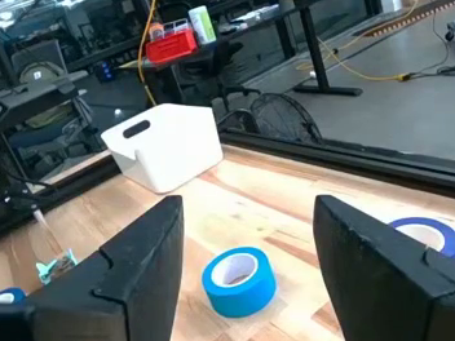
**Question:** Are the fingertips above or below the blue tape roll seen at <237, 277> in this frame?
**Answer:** above

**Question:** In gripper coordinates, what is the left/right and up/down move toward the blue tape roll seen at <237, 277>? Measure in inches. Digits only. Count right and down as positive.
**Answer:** (0.3, 7.4)

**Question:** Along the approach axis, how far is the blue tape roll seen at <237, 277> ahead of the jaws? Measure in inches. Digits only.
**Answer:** 8.2

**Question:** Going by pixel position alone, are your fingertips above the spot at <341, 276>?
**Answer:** yes

